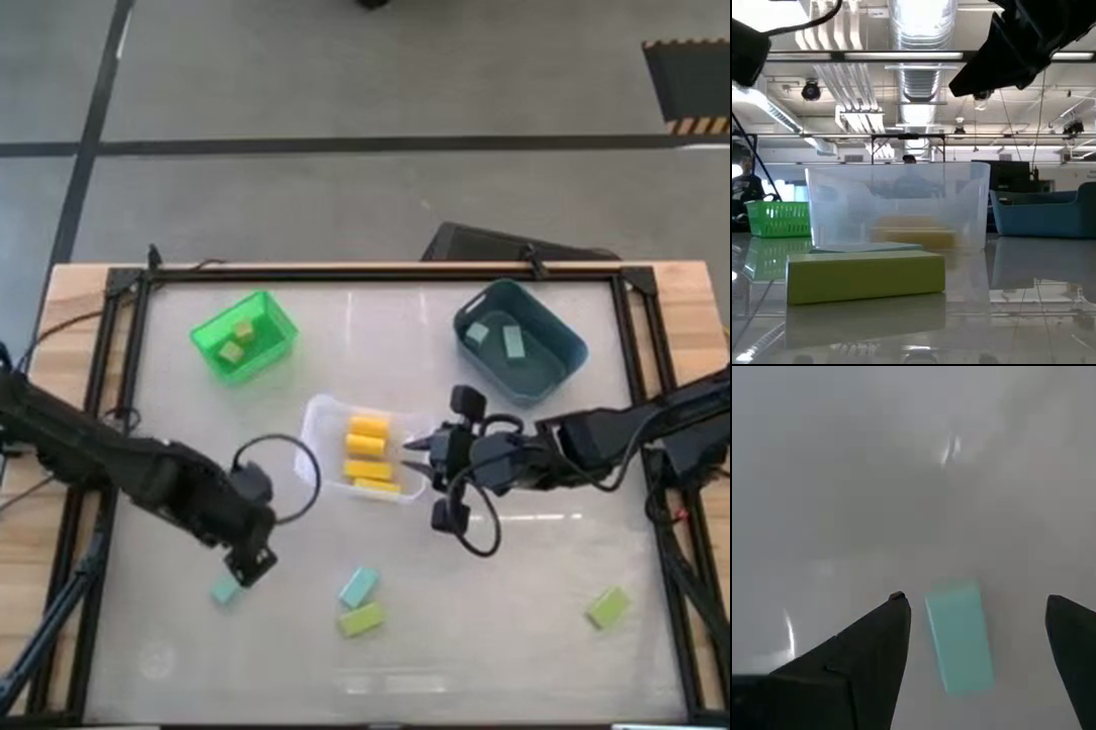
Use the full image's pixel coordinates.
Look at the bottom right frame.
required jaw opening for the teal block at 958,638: 3.2 cm
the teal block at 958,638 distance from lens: 19.2 cm
